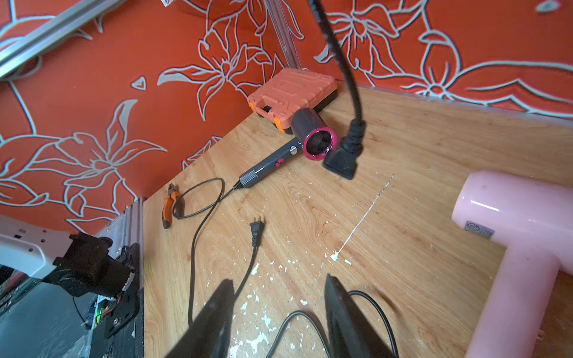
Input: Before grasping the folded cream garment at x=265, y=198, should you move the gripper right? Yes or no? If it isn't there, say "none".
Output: none
Input: Where along the depth axis is the grey hair dryer, counting from the camera? If it isn't there, say "none".
Output: About 40.9 cm
